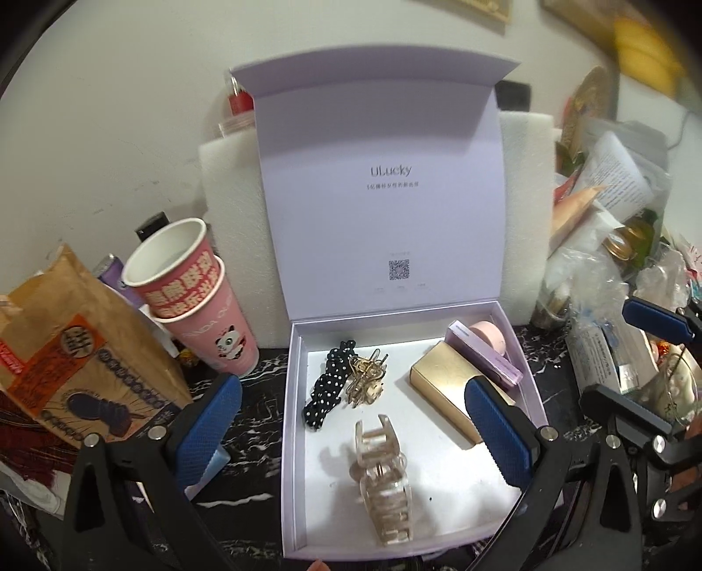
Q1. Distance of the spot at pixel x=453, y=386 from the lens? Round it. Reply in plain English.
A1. Maybe 22 centimetres.

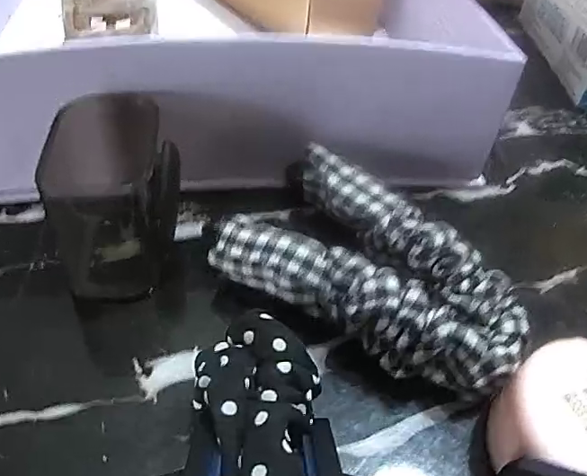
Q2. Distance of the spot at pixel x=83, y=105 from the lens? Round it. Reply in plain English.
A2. Maybe 15 centimetres.

